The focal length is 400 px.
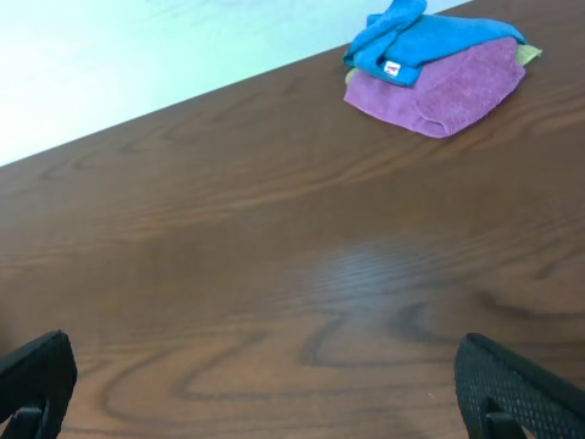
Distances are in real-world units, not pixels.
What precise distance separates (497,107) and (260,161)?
0.322 meters

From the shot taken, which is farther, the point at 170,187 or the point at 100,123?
the point at 100,123

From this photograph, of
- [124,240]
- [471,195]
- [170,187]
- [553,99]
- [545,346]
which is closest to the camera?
[545,346]

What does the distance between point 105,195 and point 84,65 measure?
0.276 m

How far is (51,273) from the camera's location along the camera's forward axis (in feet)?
1.883

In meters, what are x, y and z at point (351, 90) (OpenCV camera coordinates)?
(0.088, -0.195, 0.607)

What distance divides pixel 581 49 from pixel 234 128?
496 mm

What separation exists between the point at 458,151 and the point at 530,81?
15.0 cm

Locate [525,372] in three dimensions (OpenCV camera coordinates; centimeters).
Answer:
(4.3, 2.8, 7.7)

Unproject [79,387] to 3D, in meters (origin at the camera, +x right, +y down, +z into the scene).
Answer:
(-0.246, 0.194, 0.435)

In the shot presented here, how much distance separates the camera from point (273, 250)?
48.0 centimetres

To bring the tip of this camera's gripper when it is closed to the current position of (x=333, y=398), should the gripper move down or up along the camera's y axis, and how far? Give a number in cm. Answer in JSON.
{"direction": "down", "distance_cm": 12.5}

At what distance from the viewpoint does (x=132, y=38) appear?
0.702m

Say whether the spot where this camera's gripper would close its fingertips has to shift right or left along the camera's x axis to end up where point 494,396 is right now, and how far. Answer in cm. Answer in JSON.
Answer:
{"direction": "right", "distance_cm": 4.8}

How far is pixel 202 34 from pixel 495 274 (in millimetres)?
619

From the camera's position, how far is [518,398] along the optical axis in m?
0.076

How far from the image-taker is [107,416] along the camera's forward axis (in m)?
0.403

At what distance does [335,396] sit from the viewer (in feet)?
1.170

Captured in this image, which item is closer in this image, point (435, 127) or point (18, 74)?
point (435, 127)

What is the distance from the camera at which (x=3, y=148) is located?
840mm

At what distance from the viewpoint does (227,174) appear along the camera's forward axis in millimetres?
598

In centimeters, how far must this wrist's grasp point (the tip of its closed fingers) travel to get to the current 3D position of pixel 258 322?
33.9

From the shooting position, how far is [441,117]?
0.521 m

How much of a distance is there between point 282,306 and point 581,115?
404 mm

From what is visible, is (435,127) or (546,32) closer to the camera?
(435,127)

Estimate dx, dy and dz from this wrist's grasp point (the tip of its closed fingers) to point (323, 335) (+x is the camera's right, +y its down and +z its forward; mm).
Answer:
(38, 81, 301)

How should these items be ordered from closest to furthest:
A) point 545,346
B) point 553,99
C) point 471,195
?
1. point 545,346
2. point 471,195
3. point 553,99
